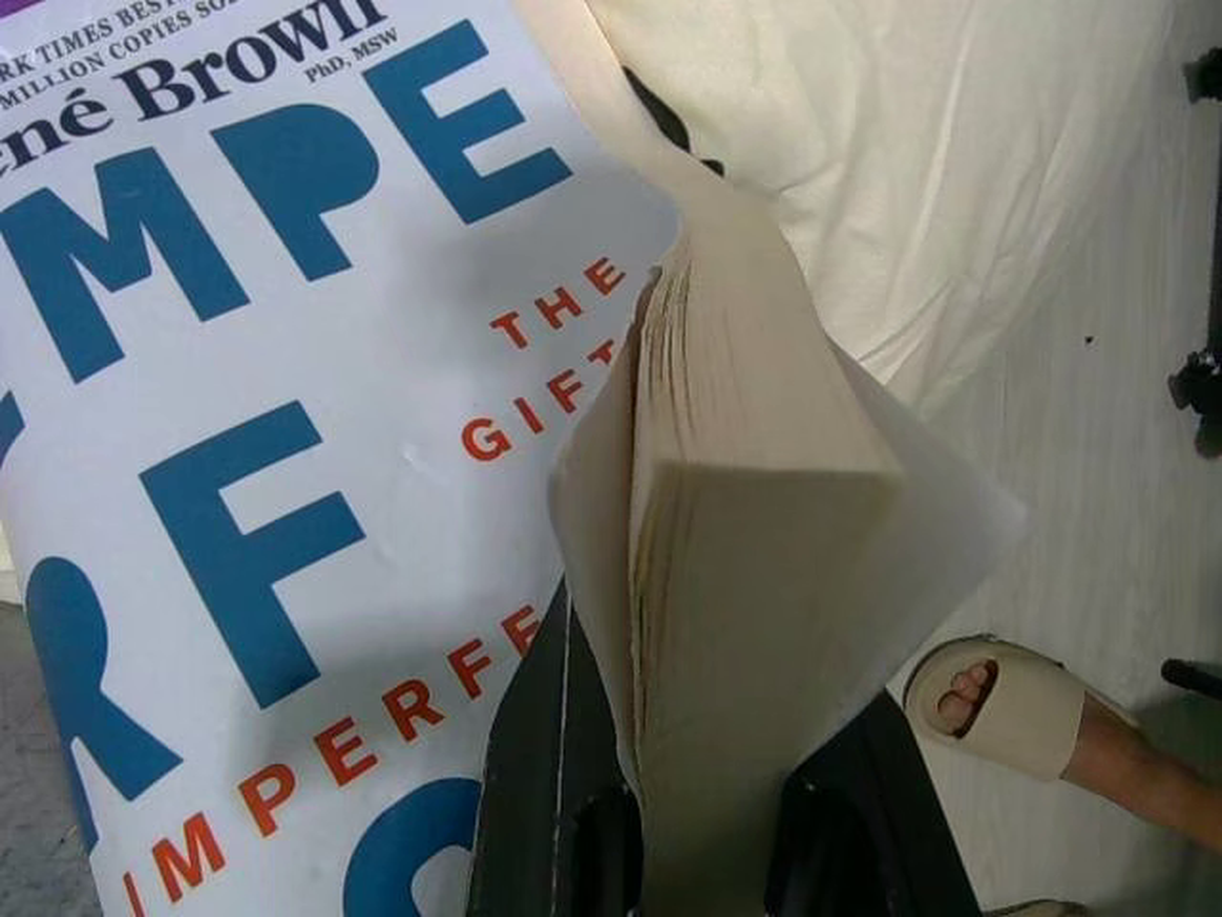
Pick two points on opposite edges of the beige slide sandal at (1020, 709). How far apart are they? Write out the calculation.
Actual size ≈ 10.4 cm
Edges: (1001, 763), (1040, 655)
Size in the image = √((1040 - 1001)² + (763 - 655)²) = 115 px
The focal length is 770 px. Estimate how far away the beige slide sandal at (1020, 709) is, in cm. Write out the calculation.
Distance from the camera = focal length · actual size / size in the image = 770 · 10.4 / 115 = 69.6 cm
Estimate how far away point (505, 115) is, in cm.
14.6
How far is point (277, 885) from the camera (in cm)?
9.8
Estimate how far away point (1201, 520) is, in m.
0.836
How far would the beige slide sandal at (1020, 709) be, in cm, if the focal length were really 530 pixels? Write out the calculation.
Distance from the camera = focal length · actual size / size in the image = 530 · 10.4 / 115 = 47.9 cm
